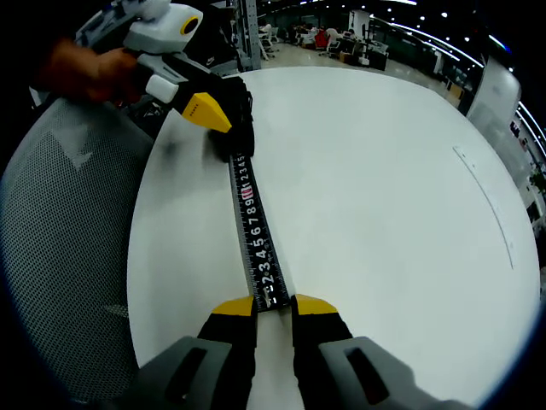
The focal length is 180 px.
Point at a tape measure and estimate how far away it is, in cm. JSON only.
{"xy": [264, 275], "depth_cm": 12.2}
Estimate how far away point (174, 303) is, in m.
0.124
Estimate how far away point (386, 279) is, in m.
0.126
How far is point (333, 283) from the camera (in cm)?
13.0
